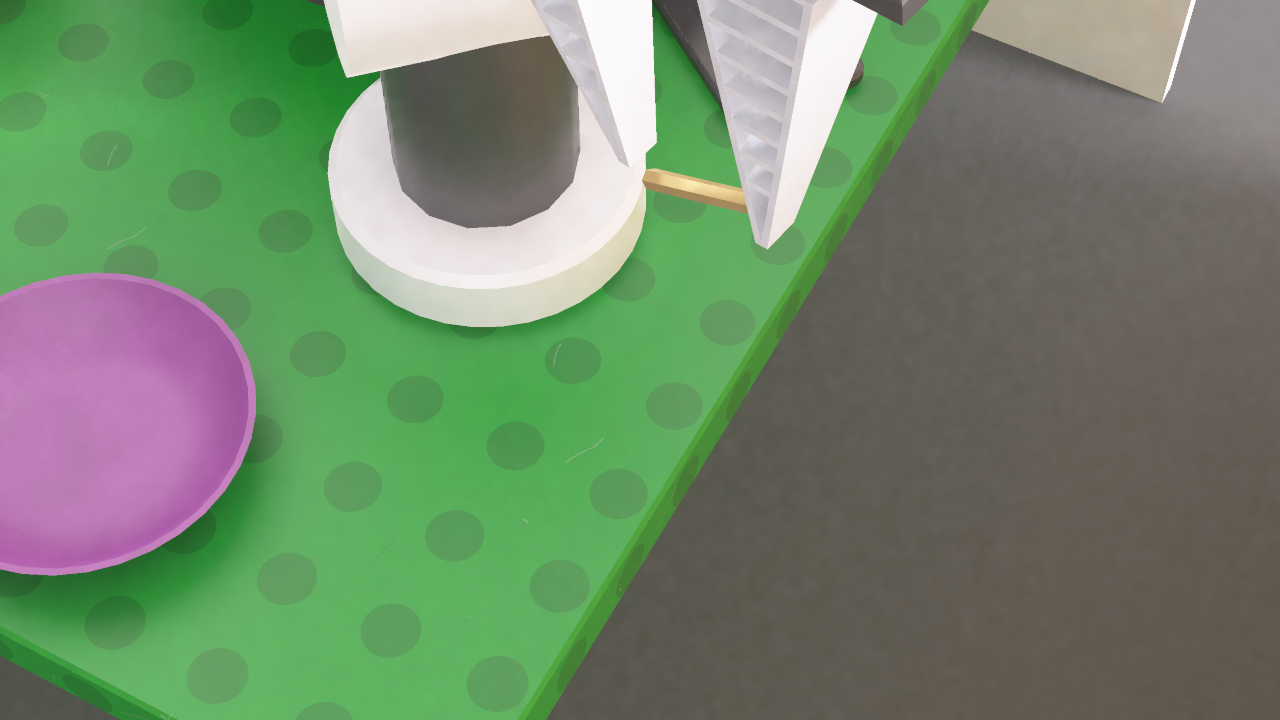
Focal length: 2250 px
In terms of distance to the camera, between the spot at pixel (903, 216) and the bowl at (113, 419) the larger belongs to the spot at pixel (903, 216).
The photo places the spot at pixel (1094, 78) at a depth of 1852mm.
The estimated distance from the bowl at (113, 419) to the spot at pixel (109, 617) is 89mm.
